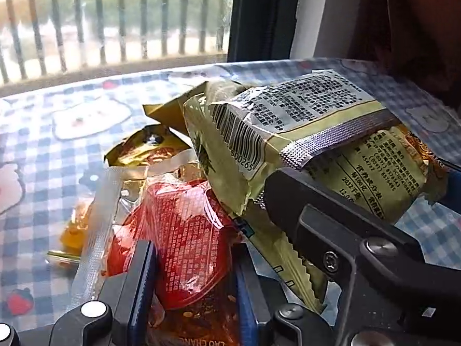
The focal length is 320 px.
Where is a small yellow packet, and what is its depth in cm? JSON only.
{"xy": [146, 149], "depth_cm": 29.9}
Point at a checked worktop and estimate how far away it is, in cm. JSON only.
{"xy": [42, 138], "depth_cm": 35.0}
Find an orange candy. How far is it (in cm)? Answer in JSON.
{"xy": [75, 238], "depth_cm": 24.0}
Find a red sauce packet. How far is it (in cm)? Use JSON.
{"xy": [181, 247], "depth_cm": 11.1}
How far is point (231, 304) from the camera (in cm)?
9.6
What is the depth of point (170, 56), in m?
2.16
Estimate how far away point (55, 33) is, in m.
1.78
